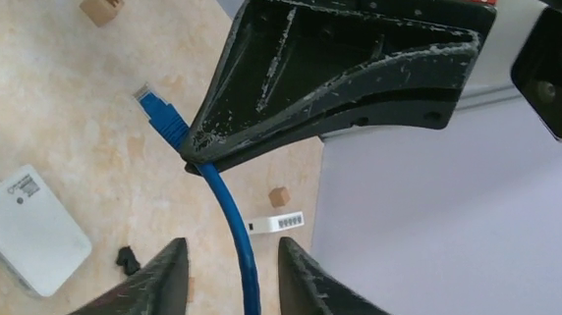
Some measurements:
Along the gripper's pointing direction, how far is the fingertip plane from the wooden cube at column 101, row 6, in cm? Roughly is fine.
~37 centimeters

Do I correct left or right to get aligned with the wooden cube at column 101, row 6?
left

